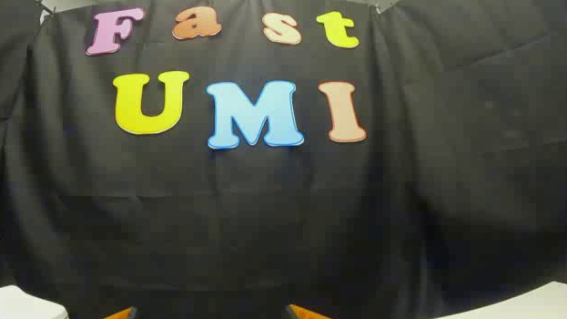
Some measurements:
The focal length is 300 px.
checking depth order, the spot at pixel 300,133 or the spot at pixel 101,231 nearer the camera?
Answer:
the spot at pixel 101,231
